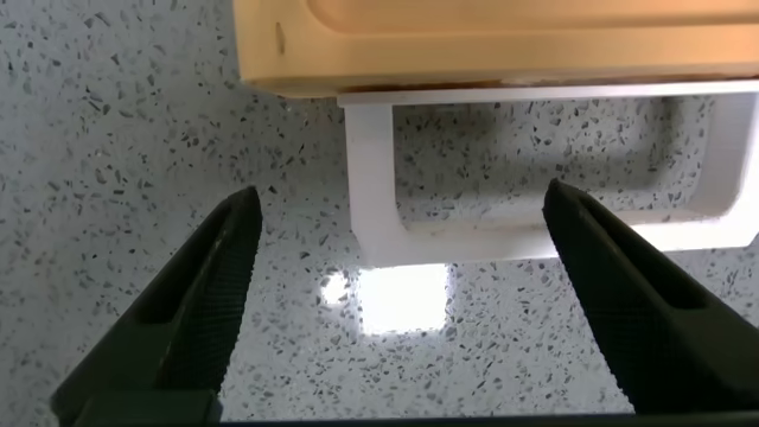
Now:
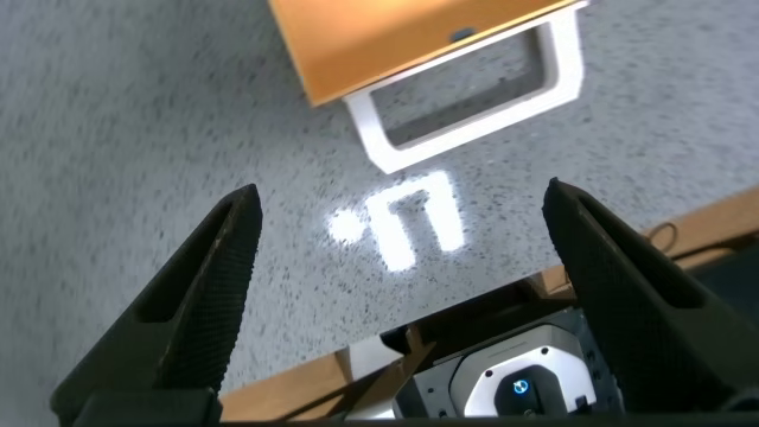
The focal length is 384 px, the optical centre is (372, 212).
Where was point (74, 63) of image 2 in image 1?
[34, 330]
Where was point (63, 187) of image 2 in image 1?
out of view
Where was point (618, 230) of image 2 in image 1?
on the gripper
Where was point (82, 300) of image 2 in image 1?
out of view
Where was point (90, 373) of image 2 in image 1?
on the gripper
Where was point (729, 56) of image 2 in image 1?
out of view
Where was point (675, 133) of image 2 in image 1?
out of view
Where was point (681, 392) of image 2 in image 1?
on the gripper
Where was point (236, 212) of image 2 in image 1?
on the gripper
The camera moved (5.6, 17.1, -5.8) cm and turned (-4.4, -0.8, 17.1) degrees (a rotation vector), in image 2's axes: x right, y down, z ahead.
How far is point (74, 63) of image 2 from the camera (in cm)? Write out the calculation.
In image 1: (34, 330)
Lens distortion: small
Corrected for the turn = (34, 330) rotated by (4.4, 0.8, -17.1) degrees = (96, 386)
Disparity in y = 386 - 63 = 323 px
Pixels from centre = 386 - 212 = 174 px
Depth = (focal length × move down - pixels from centre × move ahead) / disparity = (384 × 17.1 - 174 × (-5.8)) / 323 = (6566.4 - (-1009.2)) / 323 = 7575.6 / 323 = 23.5 cm
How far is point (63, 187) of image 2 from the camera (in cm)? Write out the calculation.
In image 1: out of view, so can't triangulate
Estimated depth ≈ 25.1 cm
